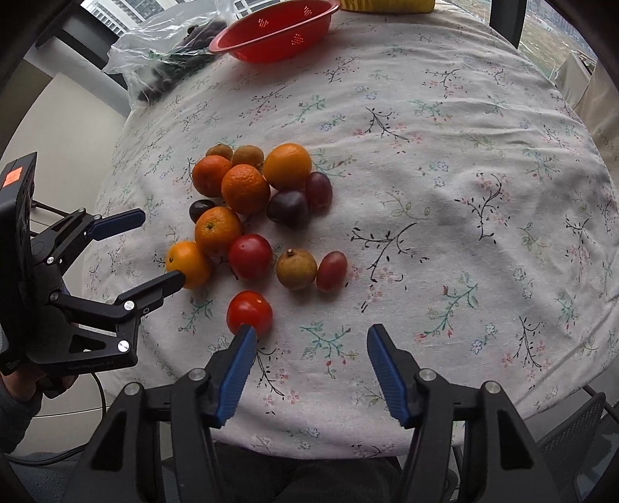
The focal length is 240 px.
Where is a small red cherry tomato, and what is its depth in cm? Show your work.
Position in the image: (250, 308)
Opposite edges: (227, 310), (272, 318)
Apparent size = sqrt((272 - 227)**2 + (318 - 310)**2) = 46 px
True size ~ 3.1 cm
Depth = focal length * true size / apparent size = 240 * 3.1 / 46 = 16.2 cm
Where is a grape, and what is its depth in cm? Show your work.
Position in the image: (319, 192)
Opposite edges: (305, 193), (331, 187)
Apparent size = sqrt((331 - 305)**2 + (193 - 187)**2) = 27 px
True size ~ 1.9 cm
Depth = focal length * true size / apparent size = 240 * 1.9 / 27 = 16.9 cm
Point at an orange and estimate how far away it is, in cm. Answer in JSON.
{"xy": [286, 168], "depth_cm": 15.5}
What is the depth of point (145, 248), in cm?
22.0
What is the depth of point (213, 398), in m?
0.07
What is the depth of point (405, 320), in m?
0.14
